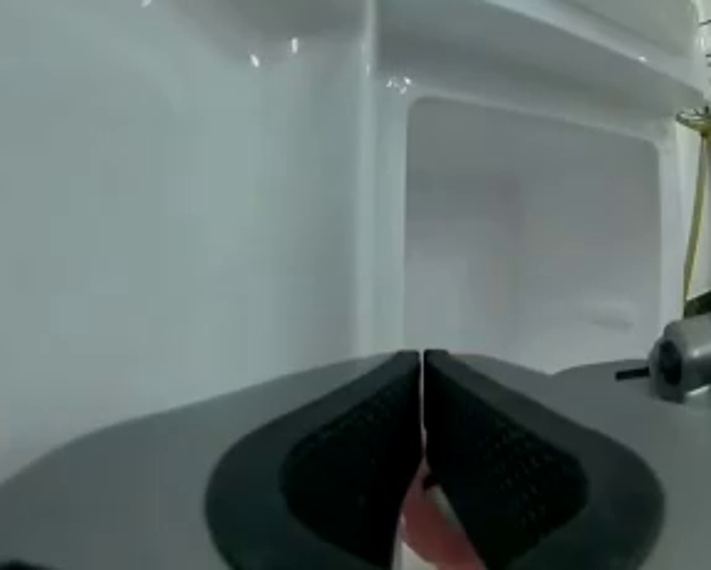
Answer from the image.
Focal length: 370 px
Can you measure the point at (325, 291) to the point at (578, 231) in cm? Reply in plain English.
About 29.5 centimeters.
Find the distance between the point at (528, 407) and the camera. Answer in cm. Reply in plain English.
I'd say 8.0 centimeters.
What's the camera depth reading for the point at (578, 231) in cm? Reply in plain English.
Depth: 31.7 centimeters.
